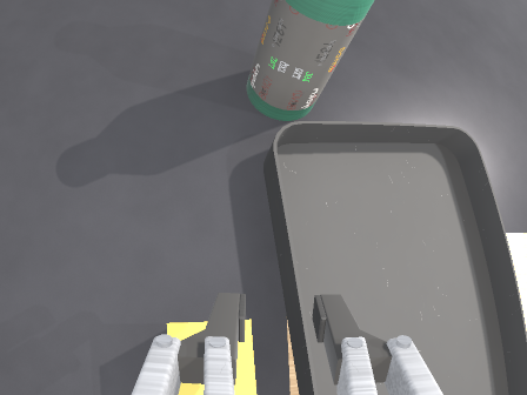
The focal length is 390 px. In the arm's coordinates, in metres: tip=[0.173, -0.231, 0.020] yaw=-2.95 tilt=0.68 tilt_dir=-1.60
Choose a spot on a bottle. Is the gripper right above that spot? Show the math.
Bottle: pixel (312, 21)
Going straight down, the gripper lands at: (236, 322)
Error right in the image ≈ 0.021 m
Error up in the image ≈ 0.152 m
Image right, in the arm's axes = (cos(yaw), sin(yaw)) = (cos(-2.95), sin(-2.95)) = (-0.982, -0.190)
Image up, in the arm's axes = (-sin(yaw), cos(yaw)) = (0.190, -0.982)
Move = error right * image right + error up * image up = 0.021 * (-0.982, -0.190) + 0.152 * (0.190, -0.982) = (0.008, -0.153) m
Goal = tip + move = (0.173, -0.231) + (0.008, -0.153) = (0.181, -0.384) m
Length of the move = sqrt(0.008^2 + (-0.153)^2) = 0.153 m
Lined up (within 0.02 m)? 0.153 >= 0.02, so no
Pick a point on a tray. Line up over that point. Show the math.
Tray: pixel (402, 275)
Going straight down, the gripper lands at: (236, 322)
Error right in the image ≈ 0.121 m
Error up in the image ≈ 0.034 m
Image right, in the arm's axes = (cos(yaw), sin(yaw)) = (cos(-2.95), sin(-2.95)) = (-0.982, -0.190)
Image up, in the arm's axes = (-sin(yaw), cos(yaw)) = (0.190, -0.982)
Move = error right * image right + error up * image up = 0.121 * (-0.982, -0.190) + 0.034 * (0.190, -0.982) = (-0.112, -0.056) m
Goal = tip + move = (0.173, -0.231) + (-0.112, -0.056) = (0.061, -0.287) m
Length of the move = sqrt((-0.112)^2 + (-0.056)^2) = 0.125 m
Lined up to begin with (within 0.02 m)? 0.125 >= 0.02, so no
